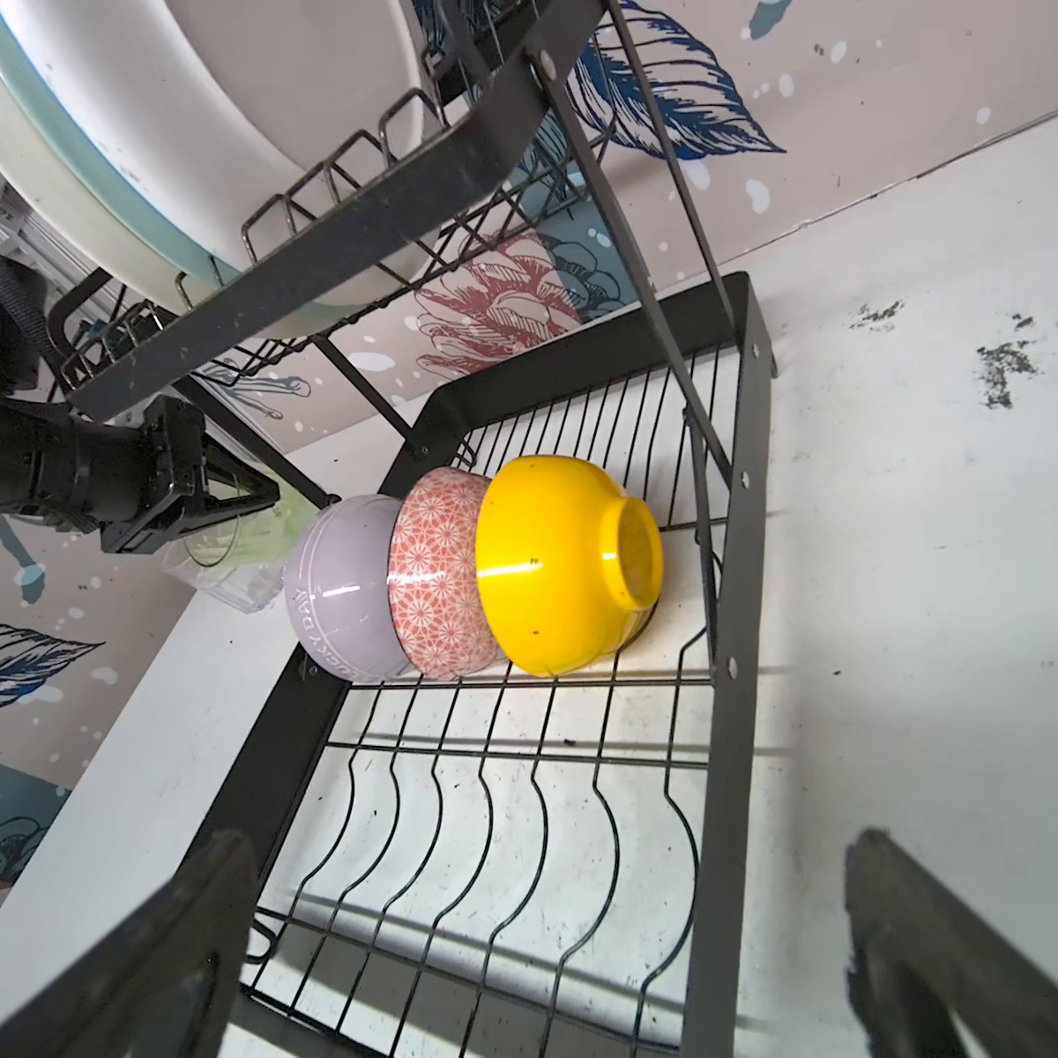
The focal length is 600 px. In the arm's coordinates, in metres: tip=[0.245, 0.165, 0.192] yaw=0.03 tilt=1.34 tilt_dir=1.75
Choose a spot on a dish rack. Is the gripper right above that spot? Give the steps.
Dish rack: pixel (497, 828)
Spot straight below the gripper: (833, 1039)
Error right in the picture ≈ -0.136 m
Error up in the picture ≈ 0.090 m
Picture right, in the arm's axes = (cos(yaw), sin(yaw)) = (cos(0.03), sin(0.03)) = (1.000, 0.030)
Picture up, in the arm's axes = (-sin(yaw), cos(yaw)) = (-0.030, 1.000)
Move = error right × picture right + error up × picture up = -0.136 × (1.000, 0.030) + 0.090 × (-0.030, 1.000) = (-0.139, 0.086) m
Goal = tip + move = (0.245, 0.165) + (-0.139, 0.086) = (0.106, 0.251) m
Distance to move = √((-0.139)² + 0.086²) = 0.163 m
Lined up (within 0.02 m)? 0.163 ≥ 0.02, so no
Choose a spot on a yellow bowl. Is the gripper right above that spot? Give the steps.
Yellow bowl: pixel (568, 538)
Spot straight below the gripper: (833, 1039)
Error right in the picture ≈ -0.036 m
Error up in the picture ≈ 0.156 m
Picture right, in the arm's axes = (cos(yaw), sin(yaw)) = (cos(0.03), sin(0.03)) = (1.000, 0.030)
Picture up, in the arm's axes = (-sin(yaw), cos(yaw)) = (-0.030, 1.000)
Move = error right × picture right + error up × picture up = -0.036 × (1.000, 0.030) + 0.156 × (-0.030, 1.000) = (-0.041, 0.155) m
Goal = tip + move = (0.245, 0.165) + (-0.041, 0.155) = (0.204, 0.320) m
Distance to move = √((-0.041)² + 0.155²) = 0.160 m
Lined up (within 0.02 m)? 0.160 ≥ 0.02, so no
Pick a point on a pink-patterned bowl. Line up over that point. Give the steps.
Pink-patterned bowl: pixel (444, 633)
Spot straight below the gripper: (833, 1039)
Error right in the picture ≈ -0.118 m
Error up in the picture ≈ 0.150 m
Picture right, in the arm's axes = (cos(yaw), sin(yaw)) = (cos(0.03), sin(0.03)) = (1.000, 0.030)
Picture up, in the arm's axes = (-sin(yaw), cos(yaw)) = (-0.030, 1.000)
Move = error right × picture right + error up × picture up = -0.118 × (1.000, 0.030) + 0.150 × (-0.030, 1.000) = (-0.122, 0.146) m
Goal = tip + move = (0.245, 0.165) + (-0.122, 0.146) = (0.123, 0.311) m
Distance to move = √((-0.122)² + 0.146²) = 0.190 m
Lined up to begin with (within 0.02 m)? 0.190 ≥ 0.02, so no
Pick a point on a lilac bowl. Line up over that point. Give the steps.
Lilac bowl: pixel (339, 563)
Spot straight below the gripper: (833, 1039)
Error right in the picture ≈ -0.178 m
Error up in the picture ≈ 0.200 m
Picture right, in the arm's axes = (cos(yaw), sin(yaw)) = (cos(0.03), sin(0.03)) = (1.000, 0.030)
Picture up, in the arm's axes = (-sin(yaw), cos(yaw)) = (-0.030, 1.000)
Move = error right × picture right + error up × picture up = -0.178 × (1.000, 0.030) + 0.200 × (-0.030, 1.000) = (-0.184, 0.195) m
Goal = tip + move = (0.245, 0.165) + (-0.184, 0.195) = (0.061, 0.360) m
Distance to move = √((-0.184)² + 0.195²) = 0.268 m
Lined up to begin with (within 0.02 m)? 0.268 ≥ 0.02, so no
